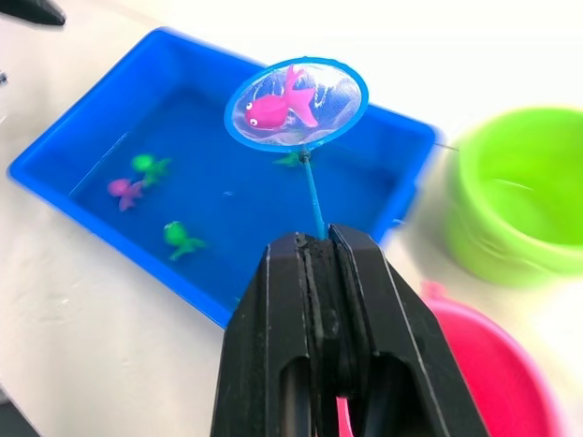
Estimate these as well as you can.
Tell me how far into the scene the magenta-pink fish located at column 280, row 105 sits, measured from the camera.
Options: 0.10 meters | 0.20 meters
0.20 meters
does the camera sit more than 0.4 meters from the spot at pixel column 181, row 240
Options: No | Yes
No
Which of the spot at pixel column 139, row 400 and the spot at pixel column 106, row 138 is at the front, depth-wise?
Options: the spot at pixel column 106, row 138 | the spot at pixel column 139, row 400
the spot at pixel column 139, row 400
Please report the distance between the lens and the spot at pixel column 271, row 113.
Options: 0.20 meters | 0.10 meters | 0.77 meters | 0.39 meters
0.20 meters
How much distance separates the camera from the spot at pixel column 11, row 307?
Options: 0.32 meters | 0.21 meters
0.32 meters
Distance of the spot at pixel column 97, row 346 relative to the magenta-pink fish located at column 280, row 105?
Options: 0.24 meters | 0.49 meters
0.24 meters
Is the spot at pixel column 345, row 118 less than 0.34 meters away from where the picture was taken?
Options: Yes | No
Yes
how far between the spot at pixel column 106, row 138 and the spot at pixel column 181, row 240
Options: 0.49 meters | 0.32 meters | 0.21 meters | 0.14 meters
0.14 meters
